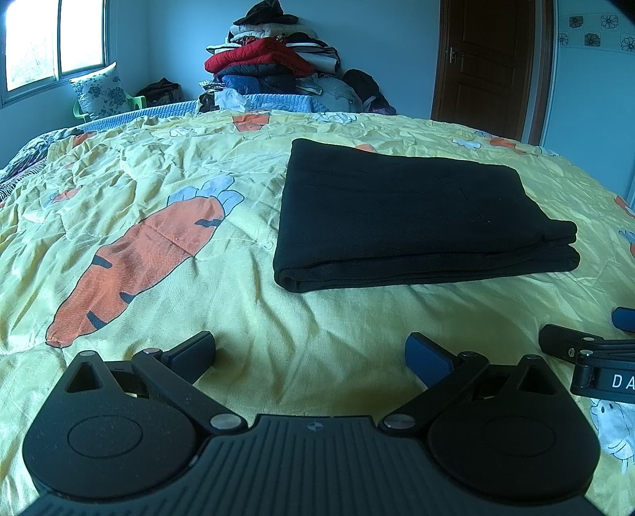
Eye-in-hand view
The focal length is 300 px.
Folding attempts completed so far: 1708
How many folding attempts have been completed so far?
So far, 1708 folding attempts have been completed.

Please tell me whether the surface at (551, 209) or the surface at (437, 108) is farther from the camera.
the surface at (437, 108)

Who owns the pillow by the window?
Can't tell from the photo

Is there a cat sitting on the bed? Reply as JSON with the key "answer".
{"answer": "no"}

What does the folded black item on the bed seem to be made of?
Fabric

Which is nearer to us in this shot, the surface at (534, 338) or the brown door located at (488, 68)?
the surface at (534, 338)

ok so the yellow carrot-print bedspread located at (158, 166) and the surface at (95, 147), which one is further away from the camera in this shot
the surface at (95, 147)

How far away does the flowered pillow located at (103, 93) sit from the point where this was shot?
~141.3 centimetres

